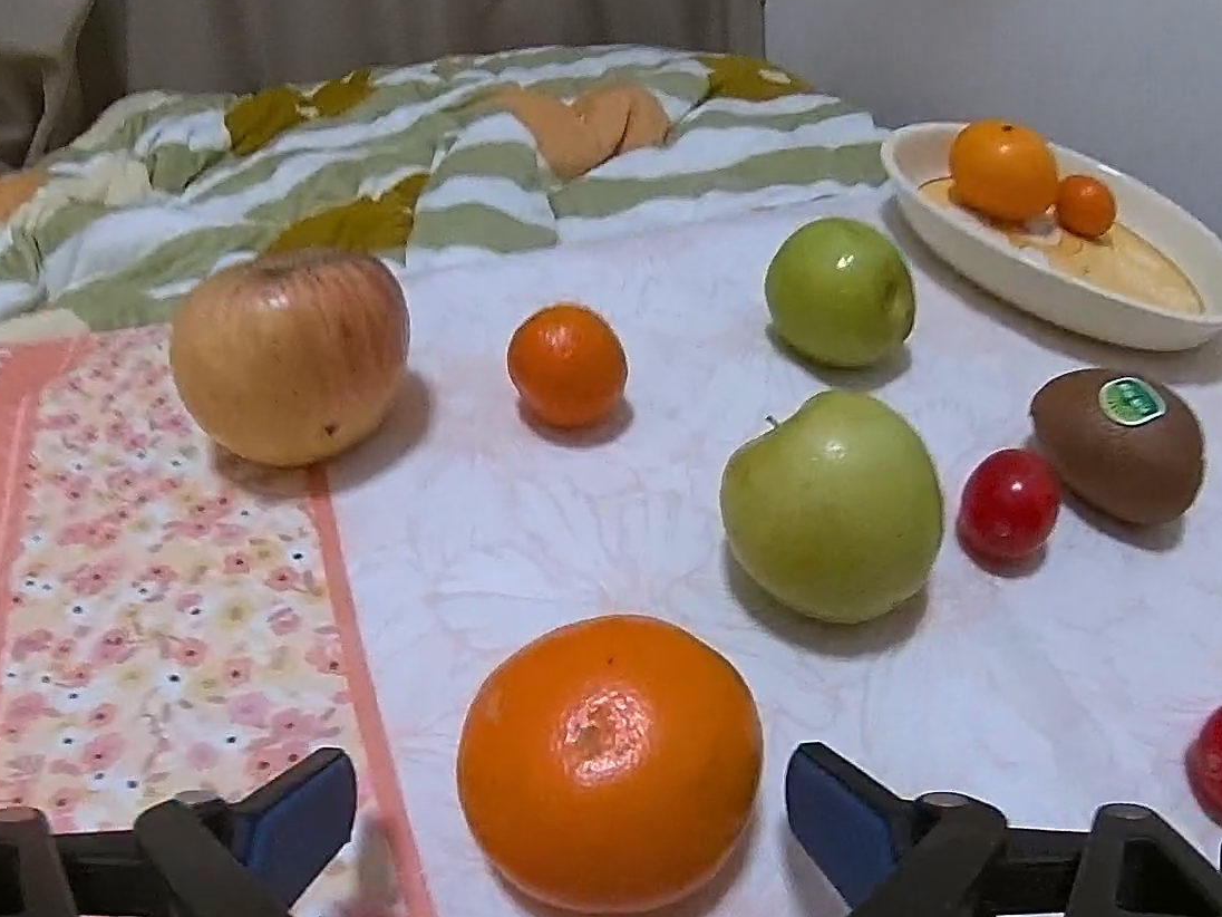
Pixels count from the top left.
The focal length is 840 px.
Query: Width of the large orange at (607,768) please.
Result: ~5.4 centimetres
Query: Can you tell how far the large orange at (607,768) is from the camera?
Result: ~13.4 centimetres
